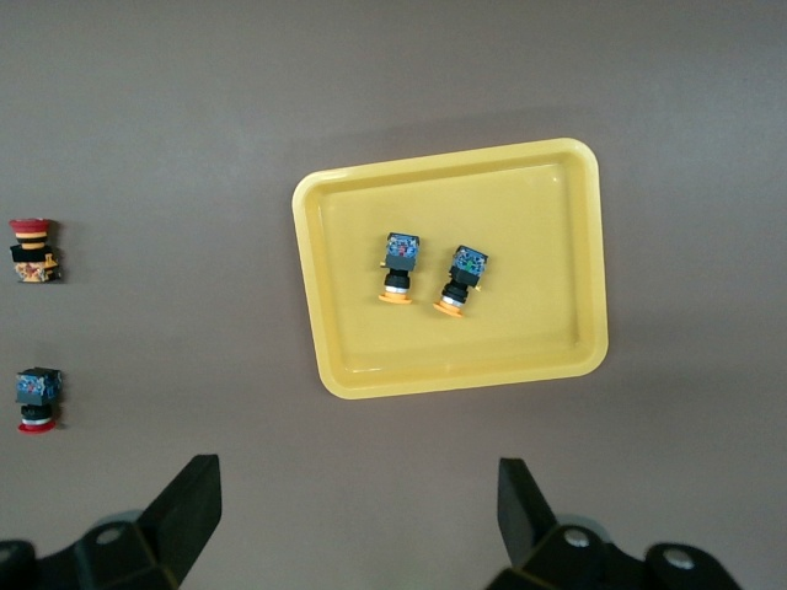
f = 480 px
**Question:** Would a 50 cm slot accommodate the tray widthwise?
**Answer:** Yes

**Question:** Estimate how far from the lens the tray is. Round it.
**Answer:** 54 cm from the camera.

